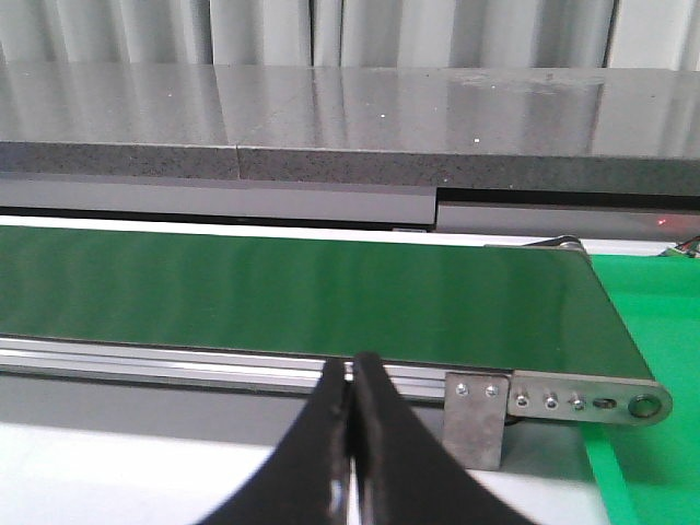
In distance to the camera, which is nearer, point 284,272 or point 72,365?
point 72,365

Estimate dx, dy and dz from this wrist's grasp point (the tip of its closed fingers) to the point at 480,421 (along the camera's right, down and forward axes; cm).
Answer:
(7.3, 6.5, 18.9)

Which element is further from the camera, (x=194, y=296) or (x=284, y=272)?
(x=284, y=272)

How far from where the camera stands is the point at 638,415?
289 millimetres

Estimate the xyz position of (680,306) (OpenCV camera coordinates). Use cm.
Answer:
(29.0, 4.9, 47.1)

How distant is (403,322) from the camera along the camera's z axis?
33.9 cm

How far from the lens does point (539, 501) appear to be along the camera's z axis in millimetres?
304

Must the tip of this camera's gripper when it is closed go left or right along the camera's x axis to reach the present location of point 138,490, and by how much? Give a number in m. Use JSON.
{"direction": "left", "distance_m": 0.123}

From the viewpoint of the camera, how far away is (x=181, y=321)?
13.43 inches

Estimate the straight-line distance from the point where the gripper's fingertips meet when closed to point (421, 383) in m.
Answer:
0.197

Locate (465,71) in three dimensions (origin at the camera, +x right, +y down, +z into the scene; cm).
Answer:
(22.9, -34.3, 104.1)

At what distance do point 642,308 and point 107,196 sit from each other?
58.6 cm

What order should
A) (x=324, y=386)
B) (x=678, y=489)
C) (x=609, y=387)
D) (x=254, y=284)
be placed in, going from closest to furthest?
(x=324, y=386)
(x=609, y=387)
(x=678, y=489)
(x=254, y=284)

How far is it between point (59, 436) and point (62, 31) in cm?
112.8

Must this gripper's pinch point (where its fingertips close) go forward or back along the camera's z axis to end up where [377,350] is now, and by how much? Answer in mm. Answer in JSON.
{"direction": "forward", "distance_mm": 196}

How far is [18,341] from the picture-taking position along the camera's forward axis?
1.075 ft

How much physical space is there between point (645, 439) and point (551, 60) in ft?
3.224

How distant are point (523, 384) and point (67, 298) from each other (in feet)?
0.971

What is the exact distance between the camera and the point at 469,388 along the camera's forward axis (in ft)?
0.976

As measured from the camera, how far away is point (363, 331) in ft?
1.082

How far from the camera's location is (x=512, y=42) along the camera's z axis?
3.671 ft

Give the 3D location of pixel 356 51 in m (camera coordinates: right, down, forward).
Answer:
(0.020, -0.418, 1.142)

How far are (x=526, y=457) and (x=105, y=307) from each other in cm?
28.2

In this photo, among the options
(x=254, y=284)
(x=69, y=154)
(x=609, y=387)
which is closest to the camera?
(x=609, y=387)

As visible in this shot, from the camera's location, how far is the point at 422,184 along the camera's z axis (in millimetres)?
586

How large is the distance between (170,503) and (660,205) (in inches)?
21.62

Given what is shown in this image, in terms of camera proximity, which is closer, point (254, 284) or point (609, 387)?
point (609, 387)
